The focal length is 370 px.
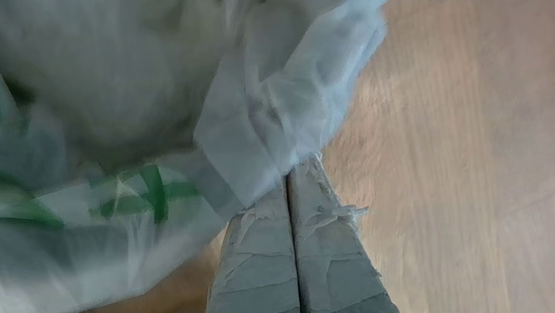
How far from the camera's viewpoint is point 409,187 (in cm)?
49.5

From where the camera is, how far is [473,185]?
52.1 centimetres

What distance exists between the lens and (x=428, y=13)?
450mm

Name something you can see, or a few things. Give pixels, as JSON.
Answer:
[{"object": "trash bag", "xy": [113, 111]}]

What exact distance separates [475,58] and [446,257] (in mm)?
276

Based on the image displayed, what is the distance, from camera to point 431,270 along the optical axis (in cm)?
53.6

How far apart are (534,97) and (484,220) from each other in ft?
0.587

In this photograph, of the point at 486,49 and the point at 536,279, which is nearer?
the point at 486,49

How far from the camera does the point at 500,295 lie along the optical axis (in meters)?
0.582

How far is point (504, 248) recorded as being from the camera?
0.562 metres

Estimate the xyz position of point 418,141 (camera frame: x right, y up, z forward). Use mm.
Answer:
(180, 19, 484)

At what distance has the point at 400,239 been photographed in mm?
509

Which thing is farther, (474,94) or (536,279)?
(536,279)

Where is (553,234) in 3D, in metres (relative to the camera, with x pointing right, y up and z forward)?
(0.425, -0.121, 0.582)

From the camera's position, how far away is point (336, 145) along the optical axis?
1.488 ft

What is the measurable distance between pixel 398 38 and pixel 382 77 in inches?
1.90

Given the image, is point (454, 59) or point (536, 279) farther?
point (536, 279)

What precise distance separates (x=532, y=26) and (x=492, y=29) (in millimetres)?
58
